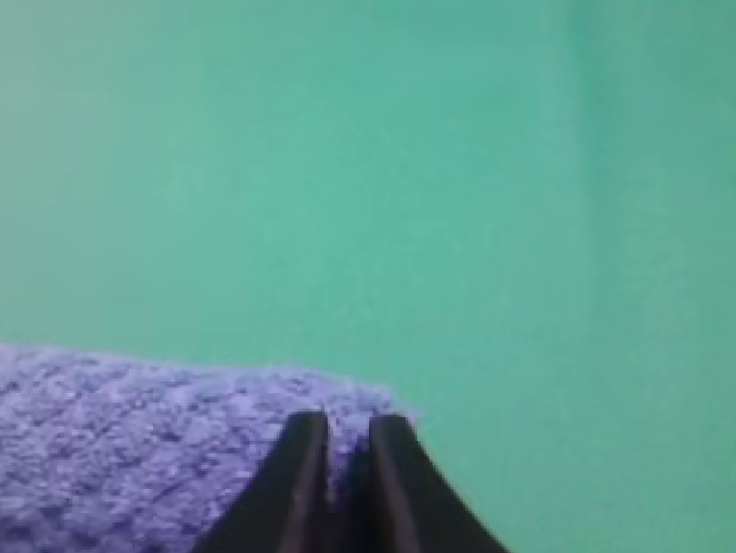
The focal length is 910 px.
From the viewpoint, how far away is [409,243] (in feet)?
0.904

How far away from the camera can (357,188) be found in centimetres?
28.5

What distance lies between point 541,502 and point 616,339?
0.054m

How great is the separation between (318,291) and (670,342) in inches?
3.98

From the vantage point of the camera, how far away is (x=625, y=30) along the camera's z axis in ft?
1.059

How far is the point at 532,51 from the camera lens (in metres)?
0.316

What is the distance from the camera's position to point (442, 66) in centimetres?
31.1

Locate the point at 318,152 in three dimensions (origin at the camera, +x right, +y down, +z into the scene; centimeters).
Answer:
(-1.6, -4.0, 29.1)

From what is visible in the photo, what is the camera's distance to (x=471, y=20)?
1.053ft

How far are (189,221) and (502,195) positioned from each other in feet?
0.317

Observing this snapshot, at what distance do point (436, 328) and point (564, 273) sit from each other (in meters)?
0.043

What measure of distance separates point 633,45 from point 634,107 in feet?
0.088

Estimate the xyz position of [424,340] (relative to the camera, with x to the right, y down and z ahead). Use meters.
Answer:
(0.016, 0.018, 0.259)

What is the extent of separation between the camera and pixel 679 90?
0.311 metres

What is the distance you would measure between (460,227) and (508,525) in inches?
3.59

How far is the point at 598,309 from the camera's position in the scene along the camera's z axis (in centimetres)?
26.7

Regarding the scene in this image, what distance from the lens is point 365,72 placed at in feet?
1.010

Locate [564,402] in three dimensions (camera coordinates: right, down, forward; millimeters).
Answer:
(54, 35, 252)
